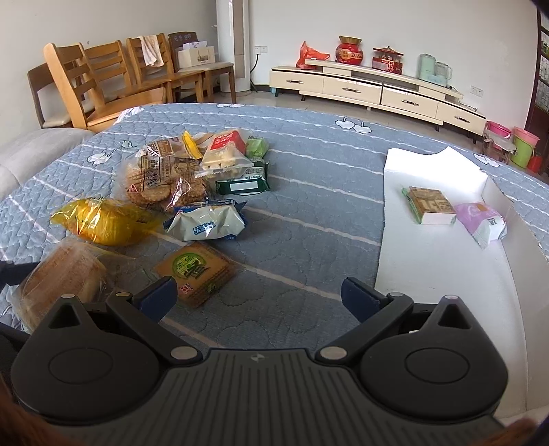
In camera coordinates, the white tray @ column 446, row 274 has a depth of 0.6 feet.
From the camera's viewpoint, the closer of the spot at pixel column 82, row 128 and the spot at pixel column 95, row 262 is the spot at pixel column 95, row 262.
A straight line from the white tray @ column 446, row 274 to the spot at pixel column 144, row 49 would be 7.7 feet long.
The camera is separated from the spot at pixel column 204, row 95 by 6.6 feet.
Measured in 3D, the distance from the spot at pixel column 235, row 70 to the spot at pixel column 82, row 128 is 6.9 feet.
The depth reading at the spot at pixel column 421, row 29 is 5.3 feet.
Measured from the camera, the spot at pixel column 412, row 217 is 0.8 feet away.
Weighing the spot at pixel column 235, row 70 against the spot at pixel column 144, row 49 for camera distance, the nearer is the spot at pixel column 144, row 49.
